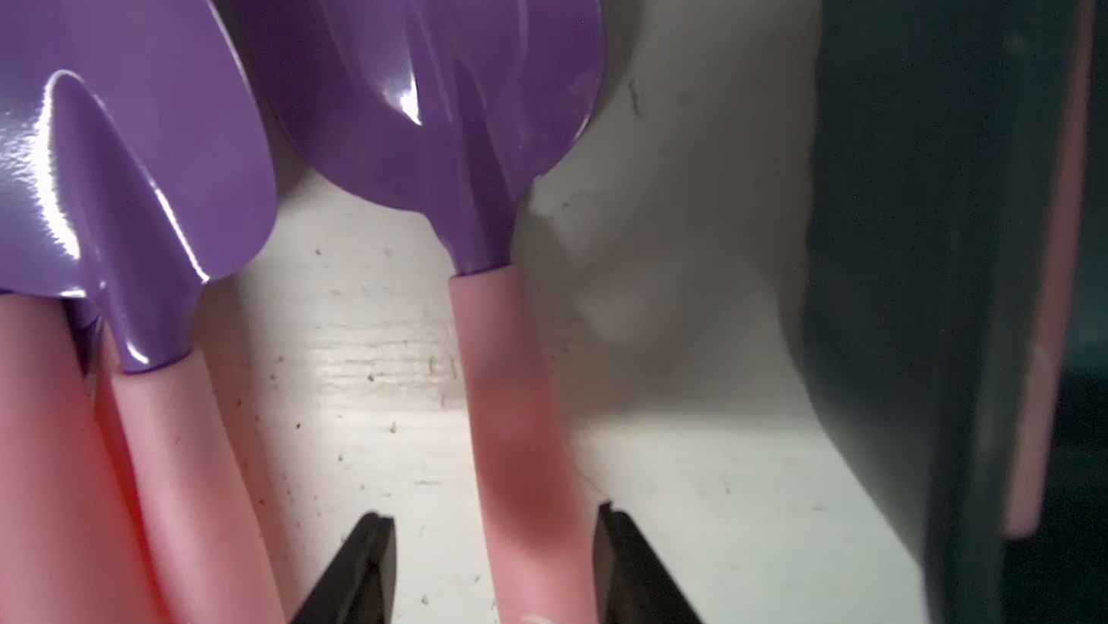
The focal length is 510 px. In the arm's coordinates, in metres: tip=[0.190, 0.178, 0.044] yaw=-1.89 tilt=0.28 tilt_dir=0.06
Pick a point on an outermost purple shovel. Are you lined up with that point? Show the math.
Outermost purple shovel: at (508, 409)
Where the gripper would land: (499, 488)
Gap right in the image ≈ 0.001 m
Gap up in the image ≈ 0.015 m
Image right, in the arm's axes = (cos(yaw), sin(yaw)) = (cos(-1.89), sin(-1.89)) = (-0.314, -0.949)
Image up, in the arm's axes = (-sin(yaw), cos(yaw)) = (0.949, -0.314)
Move = gap right × image right + gap up × image up = 0.001 × (-0.314, -0.949) + 0.015 × (0.949, -0.314) = (0.014, -0.006) m
Goal = tip + move = (0.190, 0.178) + (0.014, -0.006) = (0.204, 0.172) m
Length of the move = √(0.014² + (-0.006)²) = 0.015 m
Lined up (within 0.02 m)? 0.015 < 0.02, so yes
